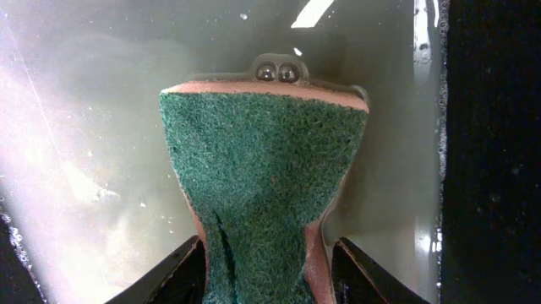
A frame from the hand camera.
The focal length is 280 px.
Query: How big a vertical shift, in the gripper's frame, aims the gripper at the green sponge located at (263,170) (inches)?
Result: 1.5 in up
